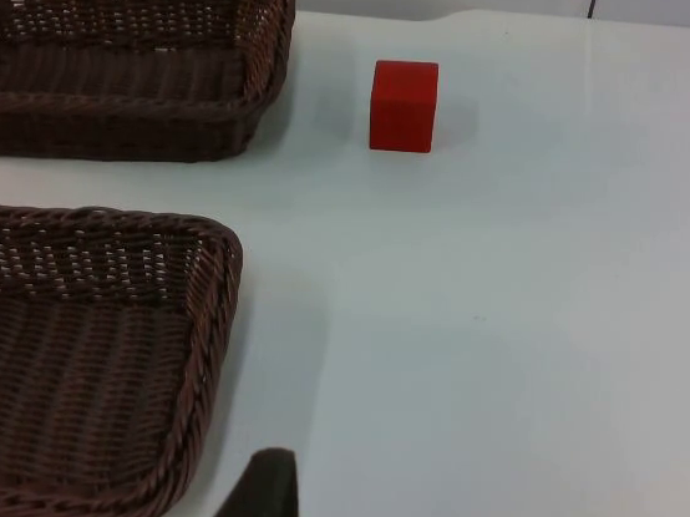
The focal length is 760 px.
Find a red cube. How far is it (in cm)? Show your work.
Pixel: (404, 85)
Edge pixels: (400, 150), (406, 63)
Apparent span = √((406 − 400)² + (150 − 63)²) = 87 px
True span ≈ 6.6 cm
Distance = focal length × true span / apparent span = 760 × 6.6 / 87 = 57.7 cm
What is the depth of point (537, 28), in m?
0.707
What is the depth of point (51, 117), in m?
0.542
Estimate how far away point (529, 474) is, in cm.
41.9
